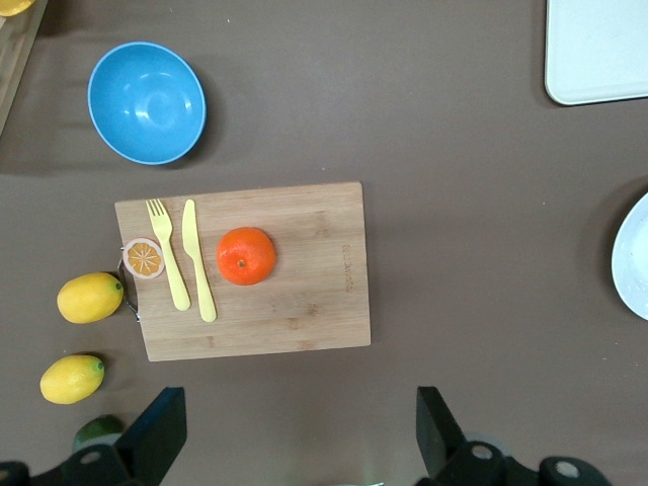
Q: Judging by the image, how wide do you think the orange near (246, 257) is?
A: approximately 2.8 inches
